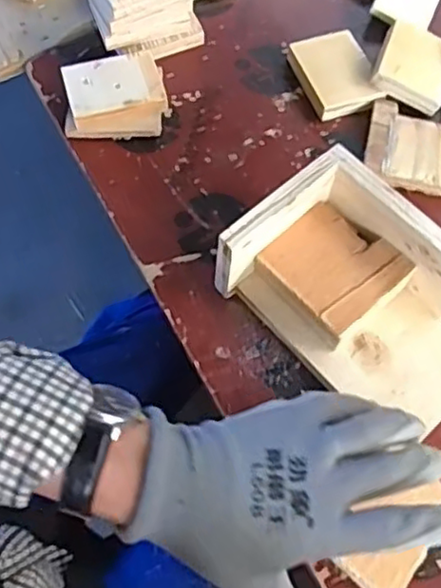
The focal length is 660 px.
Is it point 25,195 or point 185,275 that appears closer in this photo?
point 185,275

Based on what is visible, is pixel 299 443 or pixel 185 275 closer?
pixel 299 443

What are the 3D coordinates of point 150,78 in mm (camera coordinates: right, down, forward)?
(-67, -206, 602)

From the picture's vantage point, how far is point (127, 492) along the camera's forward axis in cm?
39.0

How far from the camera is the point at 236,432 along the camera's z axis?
42.5 cm

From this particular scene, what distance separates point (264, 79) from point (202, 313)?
261 millimetres

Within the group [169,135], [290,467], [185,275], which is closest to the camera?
[290,467]

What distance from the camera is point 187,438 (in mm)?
414

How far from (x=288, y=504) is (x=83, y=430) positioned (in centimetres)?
12.3

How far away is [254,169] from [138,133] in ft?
0.378

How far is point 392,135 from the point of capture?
0.604 metres

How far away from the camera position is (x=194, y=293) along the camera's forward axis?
1.837 ft

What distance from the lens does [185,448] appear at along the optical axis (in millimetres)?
408

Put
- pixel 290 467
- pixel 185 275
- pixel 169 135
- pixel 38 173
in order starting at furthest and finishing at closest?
pixel 38 173, pixel 169 135, pixel 185 275, pixel 290 467

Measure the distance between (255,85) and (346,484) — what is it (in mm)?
399

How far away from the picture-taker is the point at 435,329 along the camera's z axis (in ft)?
1.753

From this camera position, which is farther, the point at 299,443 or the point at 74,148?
the point at 74,148

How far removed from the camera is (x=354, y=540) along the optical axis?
404mm

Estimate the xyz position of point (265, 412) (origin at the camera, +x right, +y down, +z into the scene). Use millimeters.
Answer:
(27, 71, 437)

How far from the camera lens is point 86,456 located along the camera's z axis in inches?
14.87

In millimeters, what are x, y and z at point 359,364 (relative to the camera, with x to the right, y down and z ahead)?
(105, 50, 528)

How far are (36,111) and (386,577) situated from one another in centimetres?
107.3

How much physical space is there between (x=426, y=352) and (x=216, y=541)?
225 mm
